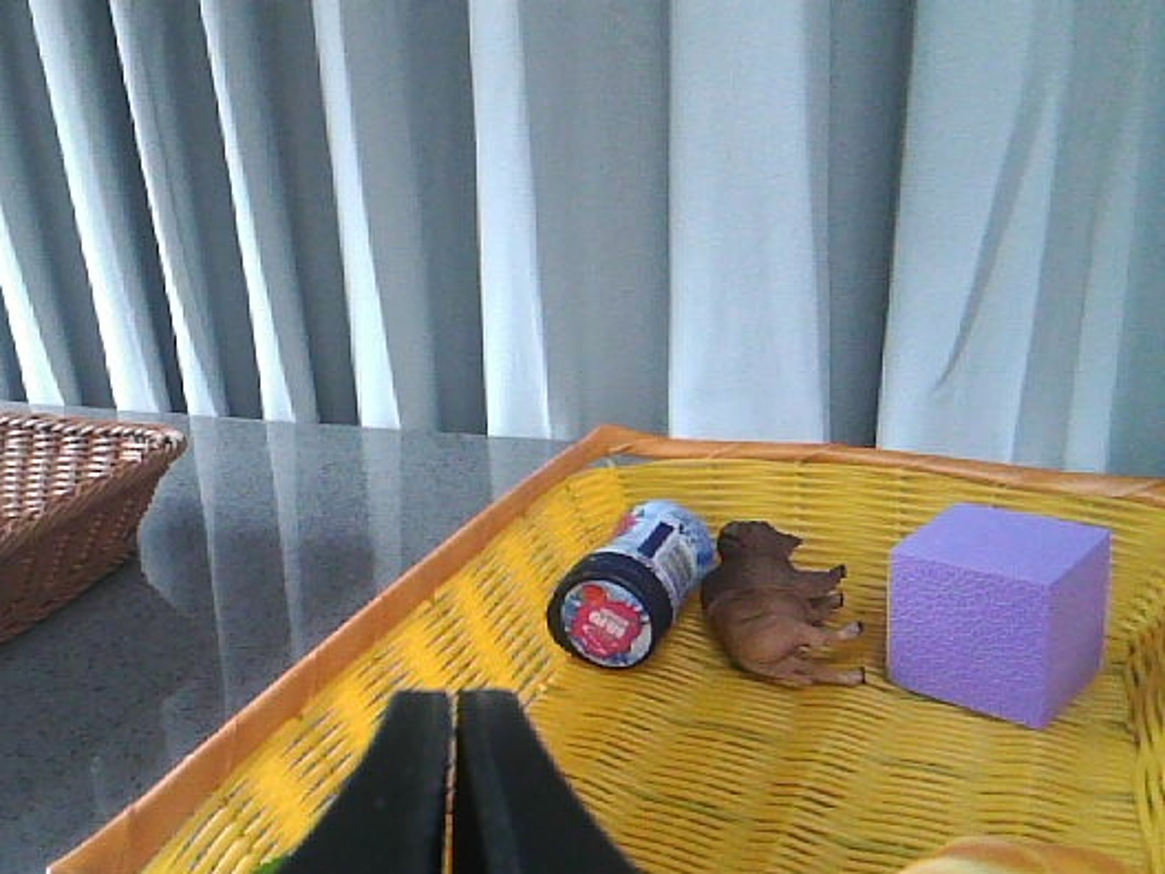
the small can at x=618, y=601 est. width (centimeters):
4.2
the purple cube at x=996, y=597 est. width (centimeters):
8.2
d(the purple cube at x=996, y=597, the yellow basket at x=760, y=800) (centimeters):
11.5
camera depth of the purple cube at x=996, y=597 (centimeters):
39.9
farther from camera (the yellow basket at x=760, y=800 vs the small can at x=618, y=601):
small can
